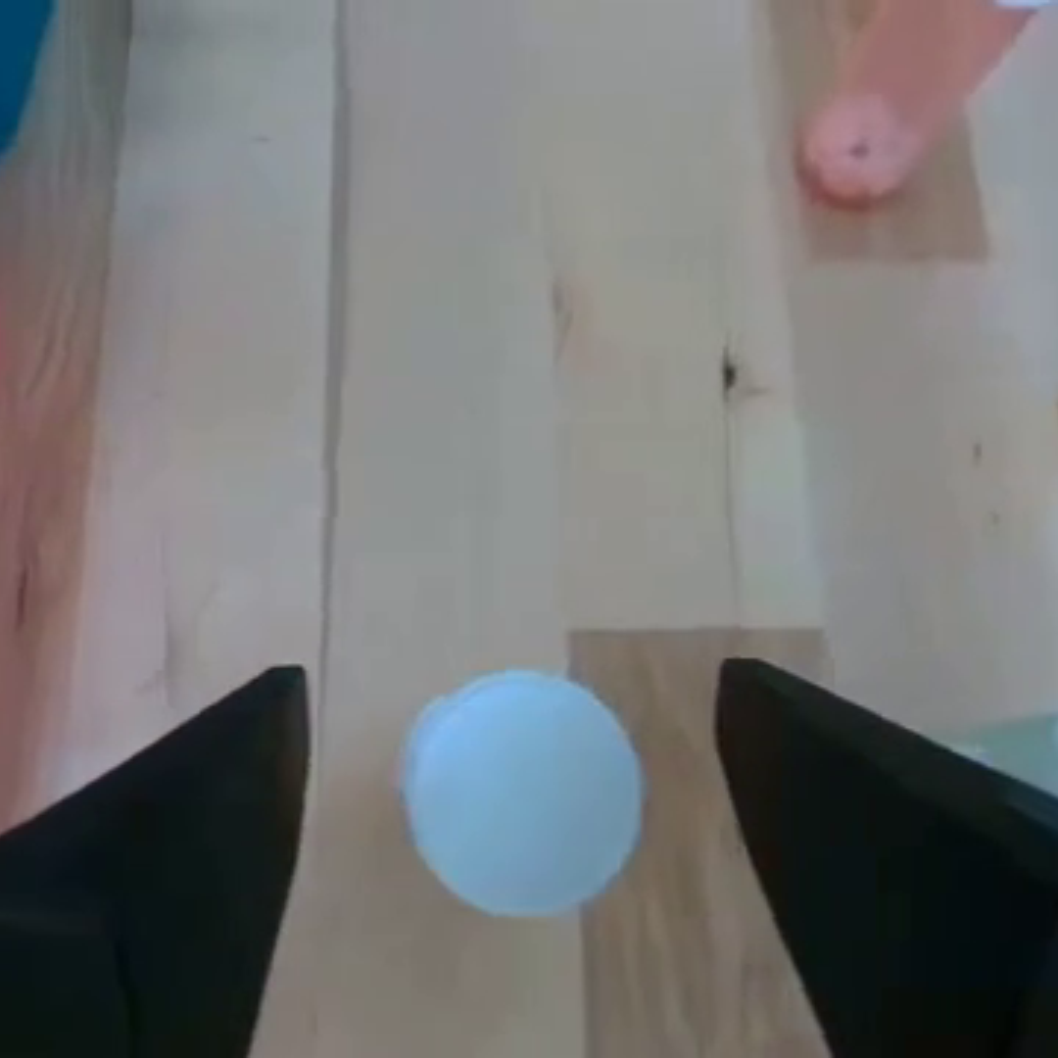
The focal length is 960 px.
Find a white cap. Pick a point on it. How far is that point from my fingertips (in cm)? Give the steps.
Where the fingertips would meet: pixel (508, 705), depth ≈ 11.0 cm
White cap: pixel (518, 768), depth ≈ 10.3 cm
Ahead = object depth − fingertip depth = 10.3 − 11.0 = -0.7 cm
Right of the fingertips ≈ 0.1 cm
Down from the fingertips ≈ 0.6 cm
Total distance = √(ahead² + right² + down²) = √((-0.7)² + 0.1² + 0.6²) = 0.9 cm
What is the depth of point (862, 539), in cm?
17.4
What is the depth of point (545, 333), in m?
0.185
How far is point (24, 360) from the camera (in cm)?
18.2
